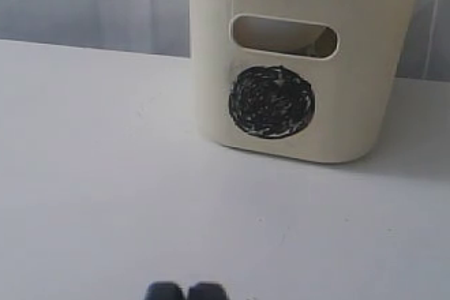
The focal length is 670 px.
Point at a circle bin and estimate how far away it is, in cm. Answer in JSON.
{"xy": [292, 63], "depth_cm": 48.8}
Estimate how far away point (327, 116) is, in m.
0.503
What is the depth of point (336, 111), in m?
0.500
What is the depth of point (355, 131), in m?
0.513
